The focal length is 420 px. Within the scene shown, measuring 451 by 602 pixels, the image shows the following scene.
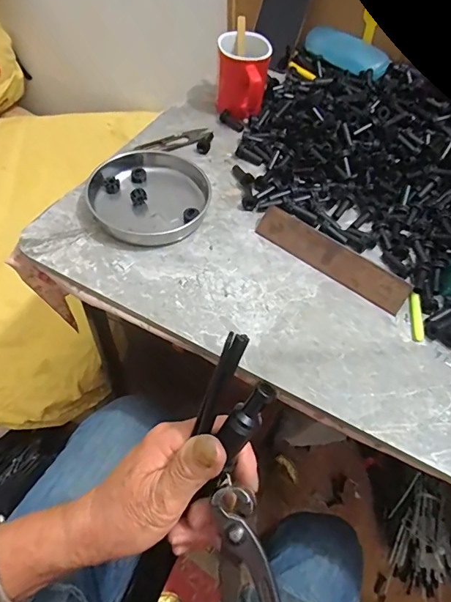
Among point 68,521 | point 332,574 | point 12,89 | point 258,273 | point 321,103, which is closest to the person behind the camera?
point 68,521

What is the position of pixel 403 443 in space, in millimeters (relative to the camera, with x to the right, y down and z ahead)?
(158, 127, 373)

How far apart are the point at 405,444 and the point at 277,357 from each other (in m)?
0.136

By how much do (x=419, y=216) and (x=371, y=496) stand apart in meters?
0.853

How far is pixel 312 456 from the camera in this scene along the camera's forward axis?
116.1 centimetres

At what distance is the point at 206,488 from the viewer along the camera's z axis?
0.267 metres

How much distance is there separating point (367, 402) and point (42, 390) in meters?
0.707

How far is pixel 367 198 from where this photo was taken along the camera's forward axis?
54.0 centimetres

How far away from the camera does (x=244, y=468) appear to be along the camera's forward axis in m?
0.267

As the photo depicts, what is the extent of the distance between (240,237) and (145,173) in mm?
155

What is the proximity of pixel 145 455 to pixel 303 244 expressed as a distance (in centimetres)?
30.9

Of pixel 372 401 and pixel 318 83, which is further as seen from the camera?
pixel 318 83

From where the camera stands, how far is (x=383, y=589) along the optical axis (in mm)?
1003

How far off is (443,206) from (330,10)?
0.424 metres

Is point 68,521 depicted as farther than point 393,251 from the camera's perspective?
No

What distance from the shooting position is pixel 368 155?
1.852 ft

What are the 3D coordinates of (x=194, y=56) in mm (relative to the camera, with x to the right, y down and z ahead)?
(-101, -797, 1368)

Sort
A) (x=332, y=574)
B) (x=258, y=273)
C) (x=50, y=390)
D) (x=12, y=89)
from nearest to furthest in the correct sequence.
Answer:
(x=258, y=273), (x=332, y=574), (x=50, y=390), (x=12, y=89)

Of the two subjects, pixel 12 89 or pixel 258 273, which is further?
pixel 12 89

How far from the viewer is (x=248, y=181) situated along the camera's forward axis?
1.796 ft

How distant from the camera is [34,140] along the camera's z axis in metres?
1.003

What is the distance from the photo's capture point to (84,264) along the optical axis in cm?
45.8

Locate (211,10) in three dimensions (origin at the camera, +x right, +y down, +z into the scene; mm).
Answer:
(-44, -890, 1289)
